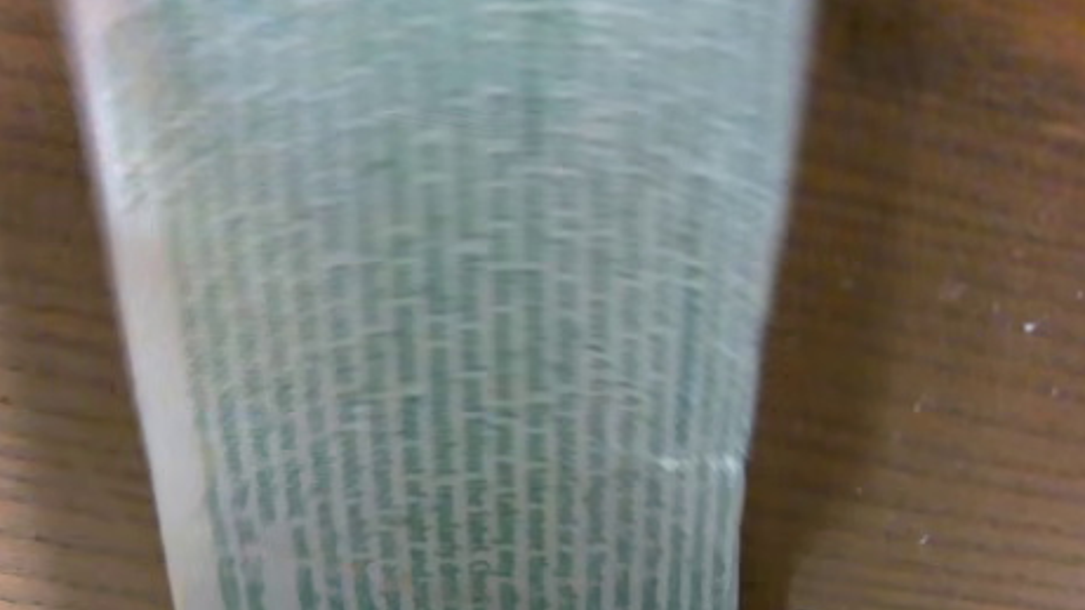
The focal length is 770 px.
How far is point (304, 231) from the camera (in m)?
0.07
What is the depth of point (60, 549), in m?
0.09
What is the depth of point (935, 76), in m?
0.08
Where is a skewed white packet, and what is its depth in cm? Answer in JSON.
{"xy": [443, 158], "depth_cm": 7.1}
